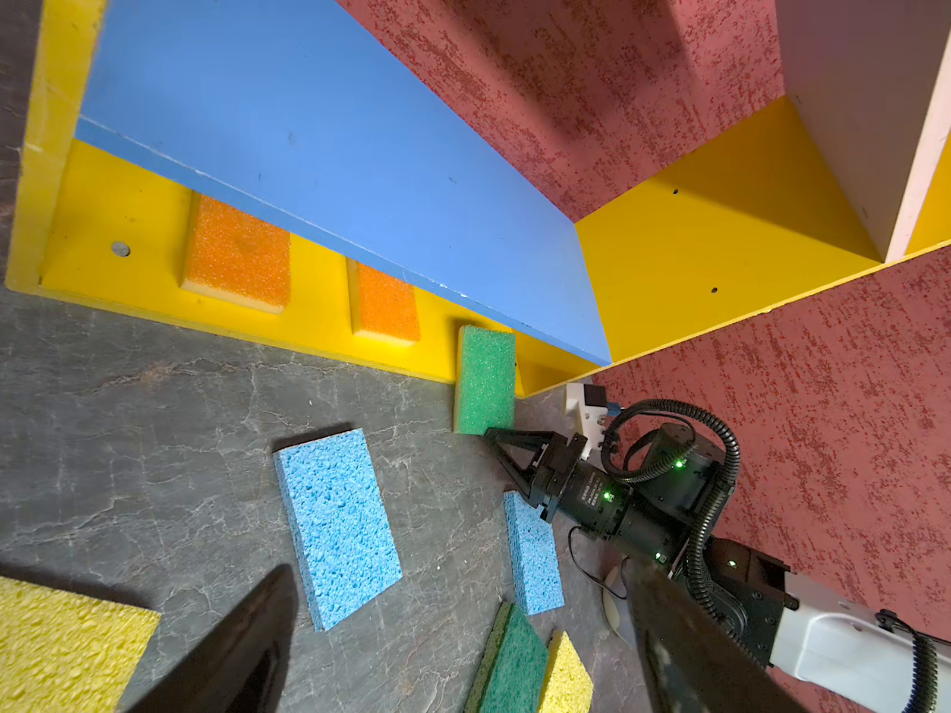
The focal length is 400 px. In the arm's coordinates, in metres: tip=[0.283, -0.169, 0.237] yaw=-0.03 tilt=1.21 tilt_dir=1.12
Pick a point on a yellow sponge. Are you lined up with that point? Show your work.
Yellow sponge: at (29, 647)
Where the gripper would land if it went straight down: (156, 609)
Error right in the image ≈ -0.049 m
Error up in the image ≈ -0.014 m
Image right, in the arm's axes = (cos(yaw), sin(yaw)) = (cos(-0.03), sin(-0.03)) = (1.000, -0.030)
Image up, in the arm's axes = (-sin(yaw), cos(yaw)) = (0.030, 1.000)
Move = error right × image right + error up × image up = -0.049 × (1.000, -0.030) + (-0.014) × (0.030, 1.000) = (-0.049, -0.013) m
New position = tip + move = (0.283, -0.169) + (-0.049, -0.013) = (0.234, -0.182) m
Length of the move = √((-0.049)² + (-0.013)²) = 0.051 m
Lined up (within 0.02 m)? 0.051 ≥ 0.02, so no
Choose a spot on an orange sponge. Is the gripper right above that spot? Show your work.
Orange sponge: at (235, 271)
Where the gripper would land if it went straight down: (156, 609)
Error right in the image ≈ -0.027 m, after correcting for the viewing angle (in raw pixels, the point is right of the landing spot)
Error up in the image ≈ 0.196 m
Image right, in the arm's axes = (cos(yaw), sin(yaw)) = (cos(-0.03), sin(-0.03)) = (1.000, -0.030)
Image up, in the arm's axes = (-sin(yaw), cos(yaw)) = (0.030, 1.000)
Move = error right × image right + error up × image up = -0.027 × (1.000, -0.030) + 0.196 × (0.030, 1.000) = (-0.021, 0.197) m
New position = tip + move = (0.283, -0.169) + (-0.021, 0.197) = (0.262, 0.028) m
Length of the move = √((-0.021)² + 0.197²) = 0.198 m
Lined up (within 0.02 m)? 0.198 ≥ 0.02, so no
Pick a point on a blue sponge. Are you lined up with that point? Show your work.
Blue sponge: at (338, 518)
Where the gripper would land if it went straight down: (156, 609)
Error right in the image ≈ 0.096 m
Error up in the image ≈ 0.057 m
Image right, in the arm's axes = (cos(yaw), sin(yaw)) = (cos(-0.03), sin(-0.03)) = (1.000, -0.030)
Image up, in the arm's axes = (-sin(yaw), cos(yaw)) = (0.030, 1.000)
Move = error right × image right + error up × image up = 0.096 × (1.000, -0.030) + 0.057 × (0.030, 1.000) = (0.098, 0.054) m
New position = tip + move = (0.283, -0.169) + (0.098, 0.054) = (0.381, -0.115) m
Length of the move = √(0.098² + 0.054²) = 0.112 m
Lined up (within 0.02 m)? 0.112 ≥ 0.02, so no
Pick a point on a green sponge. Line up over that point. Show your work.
Green sponge: at (485, 387)
Where the gripper would land if it went straight down: (156, 609)
Error right in the image ≈ 0.243 m
Error up in the image ≈ 0.206 m
Image right, in the arm's axes = (cos(yaw), sin(yaw)) = (cos(-0.03), sin(-0.03)) = (1.000, -0.030)
Image up, in the arm's axes = (-sin(yaw), cos(yaw)) = (0.030, 1.000)
Move = error right × image right + error up × image up = 0.243 × (1.000, -0.030) + 0.206 × (0.030, 1.000) = (0.249, 0.199) m
New position = tip + move = (0.283, -0.169) + (0.249, 0.199) = (0.532, 0.030) m
Length of the move = √(0.249² + 0.199²) = 0.319 m
Lined up already (within 0.02 m)? 0.319 ≥ 0.02, so no
